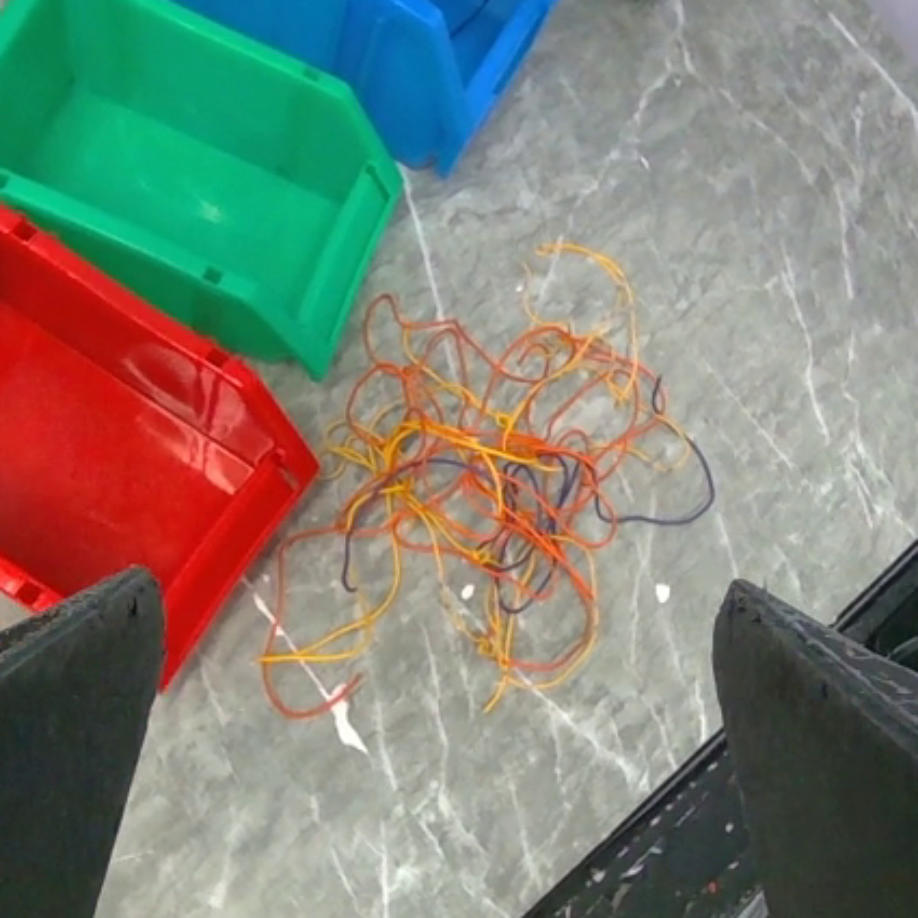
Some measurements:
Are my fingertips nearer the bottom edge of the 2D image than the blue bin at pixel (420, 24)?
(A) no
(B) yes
B
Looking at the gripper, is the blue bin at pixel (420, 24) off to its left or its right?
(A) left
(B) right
A
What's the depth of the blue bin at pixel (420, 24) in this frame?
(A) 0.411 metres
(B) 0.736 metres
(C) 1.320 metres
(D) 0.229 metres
A
